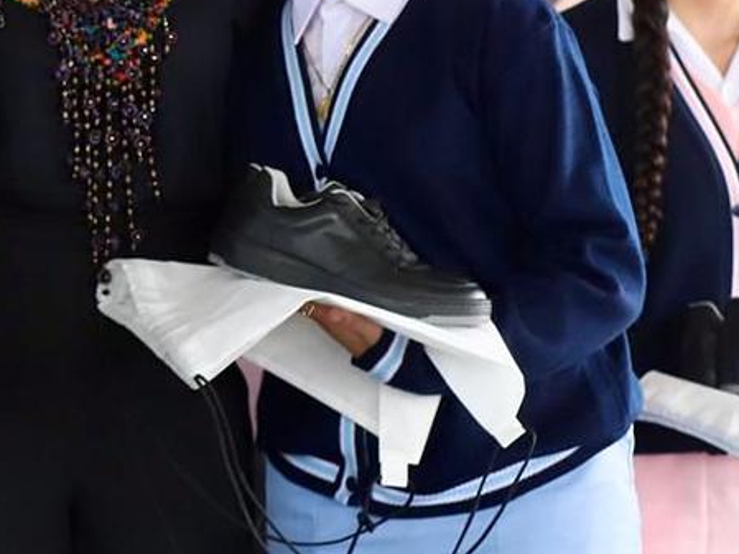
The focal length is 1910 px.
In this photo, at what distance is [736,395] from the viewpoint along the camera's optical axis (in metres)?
2.82

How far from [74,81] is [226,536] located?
61 centimetres

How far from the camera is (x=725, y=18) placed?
123 inches

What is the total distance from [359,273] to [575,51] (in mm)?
426

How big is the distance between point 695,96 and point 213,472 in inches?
39.9

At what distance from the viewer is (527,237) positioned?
2333 mm

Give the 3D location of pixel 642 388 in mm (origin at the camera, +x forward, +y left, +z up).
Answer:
(2752, -381, -155)

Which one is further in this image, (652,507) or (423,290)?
(652,507)

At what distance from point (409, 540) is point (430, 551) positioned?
0.03m

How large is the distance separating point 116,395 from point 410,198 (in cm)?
45

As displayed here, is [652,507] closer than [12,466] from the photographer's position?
No

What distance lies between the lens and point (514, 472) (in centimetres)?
236

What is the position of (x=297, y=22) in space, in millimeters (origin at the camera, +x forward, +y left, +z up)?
(2455, 93, 329)

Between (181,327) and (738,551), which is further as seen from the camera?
(738,551)

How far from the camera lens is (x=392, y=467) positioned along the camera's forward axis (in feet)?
7.45

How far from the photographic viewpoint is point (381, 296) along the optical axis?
7.15ft

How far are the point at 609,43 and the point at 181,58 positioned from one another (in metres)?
0.84

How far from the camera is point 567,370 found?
240 centimetres

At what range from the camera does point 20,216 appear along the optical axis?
2.43 meters

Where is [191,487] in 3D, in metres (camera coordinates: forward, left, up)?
(2.43, 0.23, -0.27)

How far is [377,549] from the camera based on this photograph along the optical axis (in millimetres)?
2404
